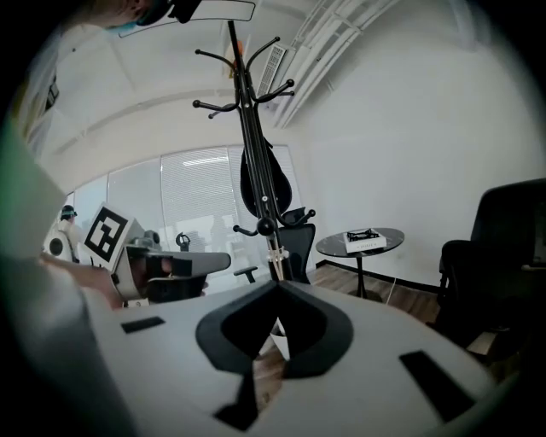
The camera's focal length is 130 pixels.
- Along the viewing direction, how far away is the point at (175, 183)? No need to be exact.
- 1.5m
- Please tell me the depth of the point at (227, 182) as seen from the camera. No need to be exact.
- 1.8m
- What distance is there between the point at (336, 195) and the umbrella near (260, 183)? No need to be exact.
- 1.8m
- Depth to the point at (336, 195), please. No need to be exact.
- 1.8m
- Give me the range from the camera to the point at (178, 203). No need to be exact.
- 1.6m
- Need depth of the point at (252, 230) from the camera. No need to be exact.
- 1.9m
- Guess how far the point at (225, 200) is from the lens. No need to be exact.
- 1.8m
